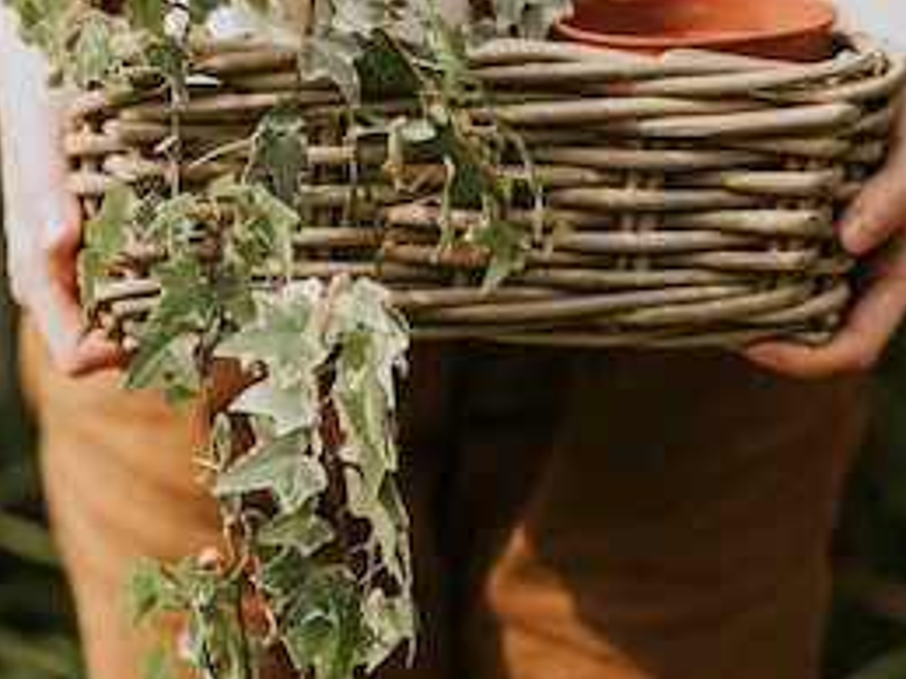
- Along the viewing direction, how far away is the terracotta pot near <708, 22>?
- Its depth is about 183.5 cm.
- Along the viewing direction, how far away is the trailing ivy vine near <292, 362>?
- Its depth is about 164.8 cm.
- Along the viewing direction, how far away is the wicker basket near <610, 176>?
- Its depth is about 171.7 cm.
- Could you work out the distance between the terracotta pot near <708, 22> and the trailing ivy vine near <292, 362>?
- About 31.8 cm, straight-line.
